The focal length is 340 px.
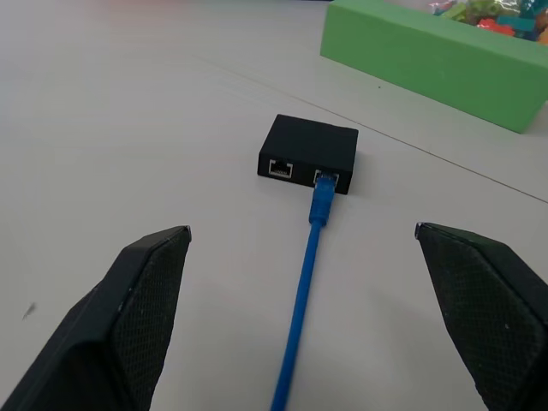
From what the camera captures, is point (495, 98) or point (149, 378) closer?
point (149, 378)

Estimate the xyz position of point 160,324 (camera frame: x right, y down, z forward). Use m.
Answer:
(-0.025, 0.027, 0.076)

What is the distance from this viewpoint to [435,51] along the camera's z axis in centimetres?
30.4

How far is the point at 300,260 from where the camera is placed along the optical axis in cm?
16.8

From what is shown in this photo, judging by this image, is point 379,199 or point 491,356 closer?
point 491,356

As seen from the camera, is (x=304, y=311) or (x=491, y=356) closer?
(x=491, y=356)

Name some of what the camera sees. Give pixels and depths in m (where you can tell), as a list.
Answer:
- thin bright-blue Ethernet cable (302, 301)
- small flat matte-black plastic box (309, 155): 0.202 m

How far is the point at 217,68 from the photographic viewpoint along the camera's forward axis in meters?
0.328

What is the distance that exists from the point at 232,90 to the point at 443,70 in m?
0.193

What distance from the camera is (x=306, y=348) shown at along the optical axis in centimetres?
13.4

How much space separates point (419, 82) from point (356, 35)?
7.9 centimetres

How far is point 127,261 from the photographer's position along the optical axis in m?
0.072

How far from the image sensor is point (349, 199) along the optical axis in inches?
8.08

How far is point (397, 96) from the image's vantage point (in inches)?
12.42

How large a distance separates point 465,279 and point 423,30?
300mm

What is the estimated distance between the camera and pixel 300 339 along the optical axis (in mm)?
137

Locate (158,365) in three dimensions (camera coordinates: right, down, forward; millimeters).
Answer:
(-25, 36, 75)

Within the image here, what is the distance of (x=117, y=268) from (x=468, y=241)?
3.09 inches
